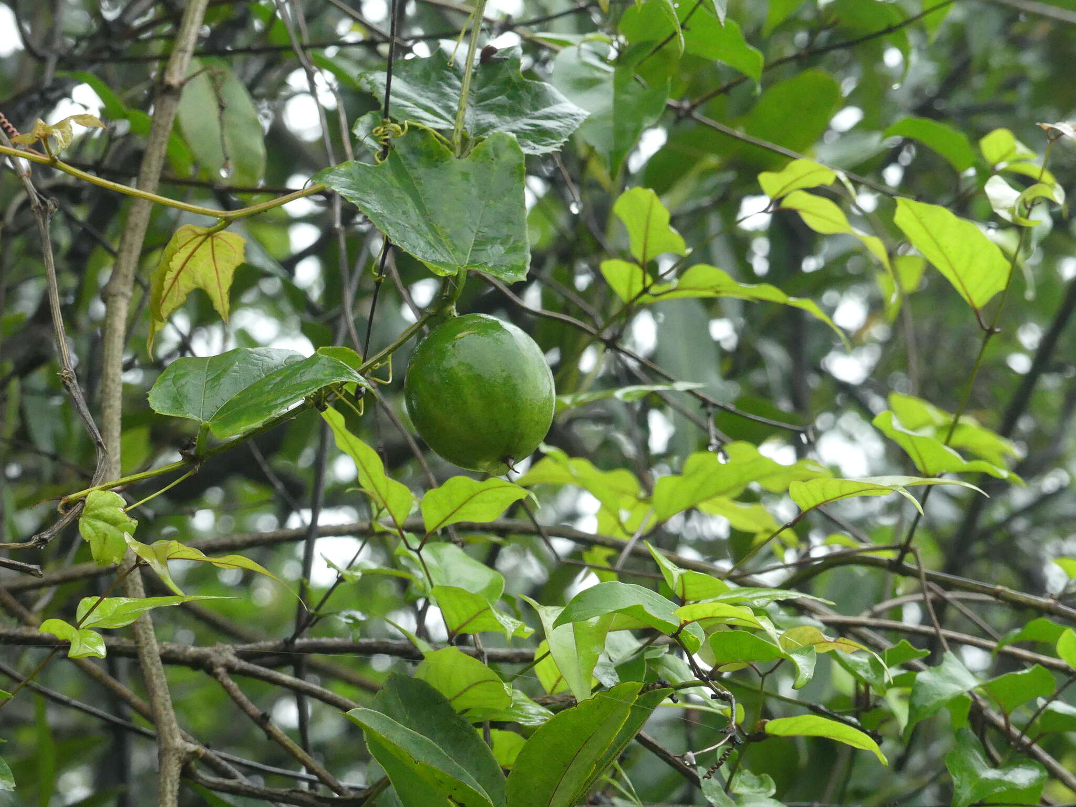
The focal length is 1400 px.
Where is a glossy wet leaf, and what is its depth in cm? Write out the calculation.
Location: (484, 99)
Edges: (364, 75), (583, 119)
Size in pixels = √((583 - 364)² + (119 - 75)²) = 223 px
Physical size ≈ 7.8 cm
Distance from the camera = focal length · physical size / size in pixels = 1400 · 7.8 / 223 = 49.0 cm
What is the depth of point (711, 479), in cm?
58.5
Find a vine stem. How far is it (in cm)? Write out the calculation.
Location: (249, 434)
Edges: (61, 502), (433, 314)
Size in pixels = √((433 - 61)² + (502 - 314)²) = 417 px
Physical size ≈ 12.6 cm
Distance from the camera = focal length · physical size / size in pixels = 1400 · 12.6 / 417 = 42.3 cm
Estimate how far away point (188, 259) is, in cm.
49.5
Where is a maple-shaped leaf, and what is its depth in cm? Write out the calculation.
Location: (193, 272)
Edges: (146, 349), (231, 233)
Size in pixels = √((231 - 146)² + (349 - 233)²) = 144 px
Physical size ≈ 5.1 cm
Distance from the camera = focal length · physical size / size in pixels = 1400 · 5.1 / 144 = 49.6 cm
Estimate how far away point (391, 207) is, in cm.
43.1
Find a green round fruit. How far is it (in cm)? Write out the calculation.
Location: (479, 392)
Edges: (444, 323), (513, 461)
Size in pixels = √((513 - 444)² + (461 - 323)²) = 154 px
Physical size ≈ 4.9 cm
Distance from the camera = focal length · physical size / size in pixels = 1400 · 4.9 / 154 = 44.5 cm
